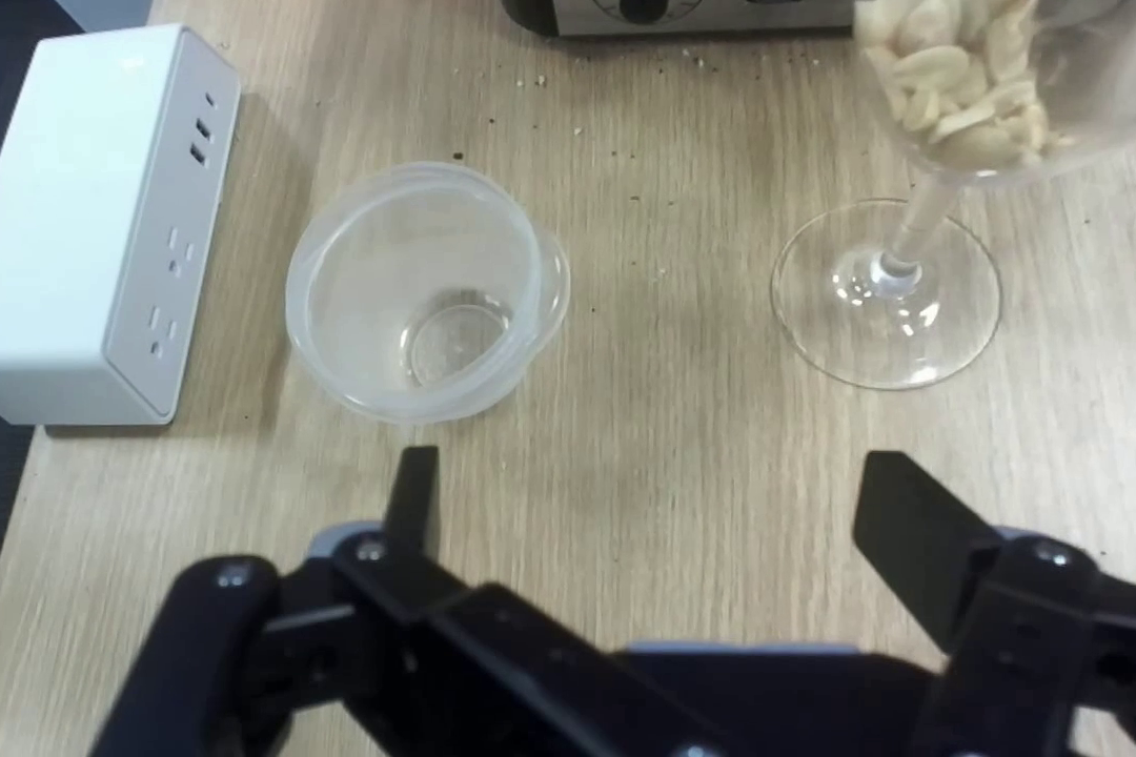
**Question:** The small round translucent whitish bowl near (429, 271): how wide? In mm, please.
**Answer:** 93

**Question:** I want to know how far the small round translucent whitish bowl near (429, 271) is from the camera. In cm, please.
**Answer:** 31.2

